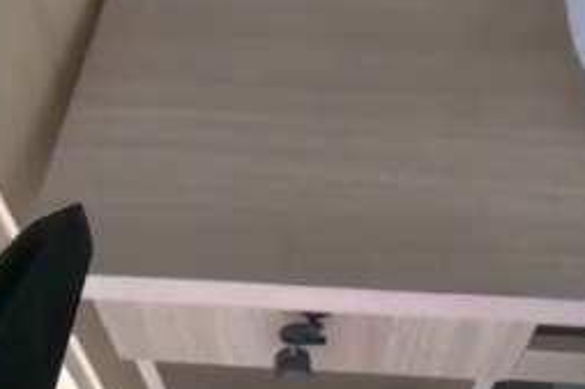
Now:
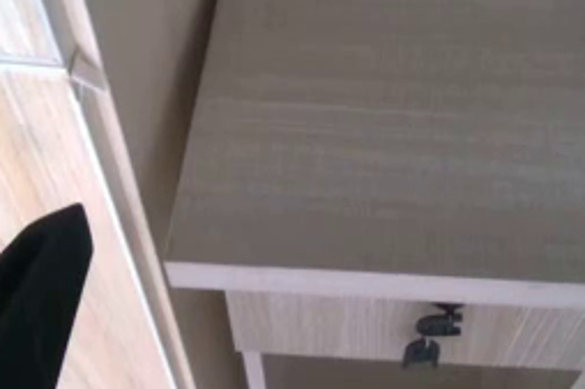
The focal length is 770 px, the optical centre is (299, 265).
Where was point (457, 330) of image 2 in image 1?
[322, 338]
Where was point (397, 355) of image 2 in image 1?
[269, 363]
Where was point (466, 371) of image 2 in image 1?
[402, 376]
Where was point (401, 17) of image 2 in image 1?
[285, 22]
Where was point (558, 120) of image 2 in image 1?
[431, 126]
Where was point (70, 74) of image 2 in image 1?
out of view
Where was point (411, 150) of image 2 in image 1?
[278, 157]
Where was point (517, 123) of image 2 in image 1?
[388, 128]
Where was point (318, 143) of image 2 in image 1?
[186, 150]
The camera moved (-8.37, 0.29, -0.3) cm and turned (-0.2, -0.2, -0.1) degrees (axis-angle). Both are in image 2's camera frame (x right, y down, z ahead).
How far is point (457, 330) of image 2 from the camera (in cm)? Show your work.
Same point in image 1: (322, 338)
Lens distortion: small
Without the rotation = (322, 338) rotated by (0.2, 0.2, 0.1) degrees = (325, 335)
Disparity in x = 325 - 457 = -132 px
Pixels from centre = 325 - 299 = 26 px
Depth = (focal length * move right - pixels from centre * move ahead) / disparity = (770 * (-8.37) - 26 * (-0.3)) / (-132) = (-6444.9 - (-7.8)) / (-132) = -6437.1 / (-132) = 48.8 cm
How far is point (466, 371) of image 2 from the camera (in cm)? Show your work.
Same point in image 1: (402, 376)
Lens distortion: small
Without the rotation = (402, 376) rotated by (0.2, 0.2, 0.1) degrees = (404, 373)
Disparity in x = 404 - 466 = -62 px
Pixels from centre = 404 - 299 = 105 px
Depth = (focal length * move right - pixels from centre * move ahead) / disparity = (770 * (-8.37) - 105 * (-0.3)) / (-62) = (-6444.9 - (-31.5)) / (-62) = -6413.4 / (-62) = 103.4 cm
